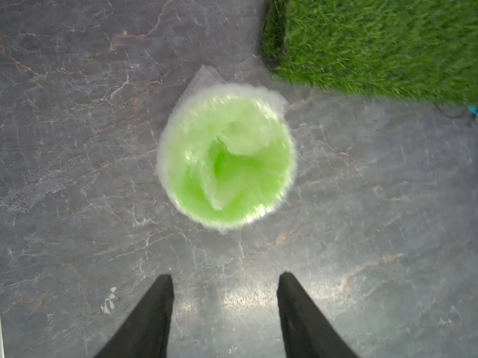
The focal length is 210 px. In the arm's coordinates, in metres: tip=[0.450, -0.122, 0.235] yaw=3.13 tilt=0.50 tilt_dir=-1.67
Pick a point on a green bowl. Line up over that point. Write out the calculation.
Green bowl: pixel (215, 176)
Where the gripper would land: (214, 207)
Offset right in the picture: about -0.001 m
Offset up in the picture: about 0.045 m
Picture right, in the arm's axes = (cos(yaw), sin(yaw)) = (cos(3.13), sin(3.13)) = (-1.000, 0.012)
Picture up, in the arm's axes = (-sin(yaw), cos(yaw)) = (-0.012, -1.000)
Move = offset right * picture right + offset up * picture up = -0.001 * (-1.000, 0.012) + 0.045 * (-0.012, -1.000) = (0.000, -0.045) m
Target = tip + move = (0.450, -0.122) + (0.000, -0.045) = (0.450, -0.167) m
Length of the move = sqrt(0.000^2 + (-0.045)^2) = 0.045 m
Lined up before the move (within 0.02 m)? 0.045 >= 0.02, so no
